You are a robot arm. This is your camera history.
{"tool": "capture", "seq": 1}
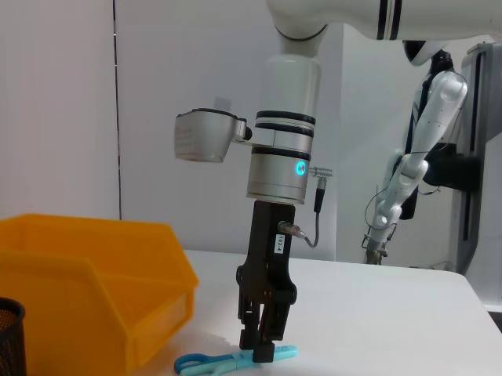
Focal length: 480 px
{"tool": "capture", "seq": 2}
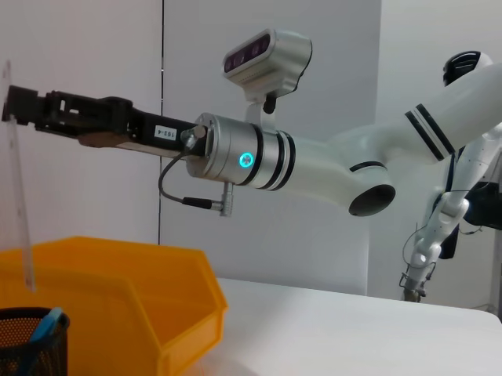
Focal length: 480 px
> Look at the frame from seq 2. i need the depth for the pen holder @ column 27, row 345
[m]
0.315
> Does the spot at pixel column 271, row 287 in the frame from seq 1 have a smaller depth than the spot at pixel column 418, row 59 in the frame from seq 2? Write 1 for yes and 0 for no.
1
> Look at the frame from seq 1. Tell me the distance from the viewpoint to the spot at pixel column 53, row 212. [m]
0.713
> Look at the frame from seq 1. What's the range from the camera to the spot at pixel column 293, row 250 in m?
0.854
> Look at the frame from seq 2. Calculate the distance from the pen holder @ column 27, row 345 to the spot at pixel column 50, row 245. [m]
0.267
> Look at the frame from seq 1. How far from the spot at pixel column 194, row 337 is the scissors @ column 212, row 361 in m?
0.073
